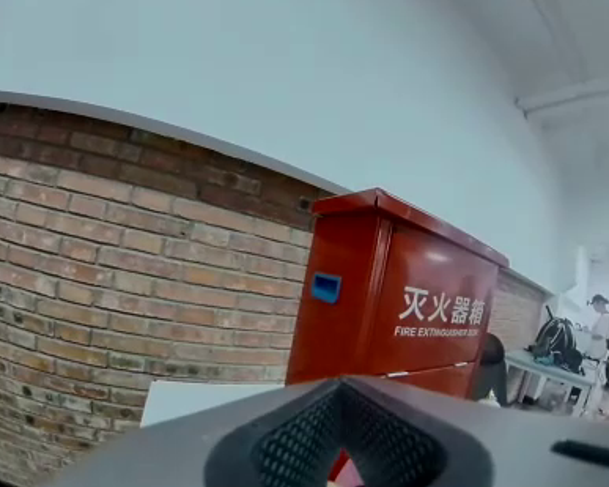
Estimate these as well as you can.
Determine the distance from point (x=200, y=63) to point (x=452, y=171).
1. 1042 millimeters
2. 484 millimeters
1

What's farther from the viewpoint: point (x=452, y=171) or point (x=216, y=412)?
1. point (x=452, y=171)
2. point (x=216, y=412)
1

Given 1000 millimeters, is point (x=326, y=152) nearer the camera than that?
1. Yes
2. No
1

